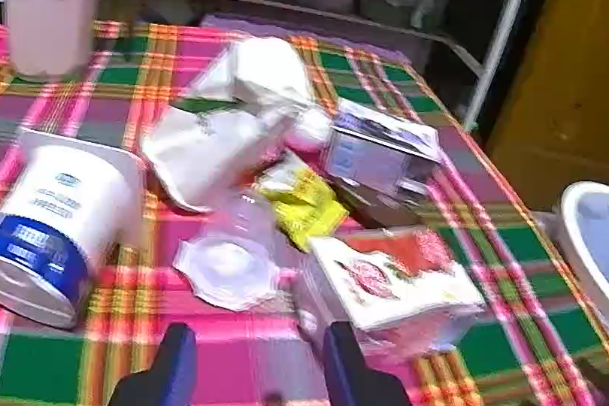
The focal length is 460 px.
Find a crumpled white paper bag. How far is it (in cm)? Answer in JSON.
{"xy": [207, 148], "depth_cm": 23.0}
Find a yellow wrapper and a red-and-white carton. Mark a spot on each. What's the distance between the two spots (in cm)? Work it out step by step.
Yellow wrapper: at (306, 201), depth ≈ 24.6 cm
Red-and-white carton: at (392, 283), depth ≈ 18.9 cm
Gap in the image plane ≈ 4.8 cm
Depth gap = 24.6 − 18.9 = 5.7 cm
Distance = √(gap in the image plane² + depth gap²) = √(4.8² + 5.7²) = 7.5 cm
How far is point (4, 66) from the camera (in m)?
0.351
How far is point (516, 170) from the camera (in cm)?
118.3
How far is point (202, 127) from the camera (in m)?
0.232
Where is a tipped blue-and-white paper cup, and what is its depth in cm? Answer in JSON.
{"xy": [61, 231], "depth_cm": 16.0}
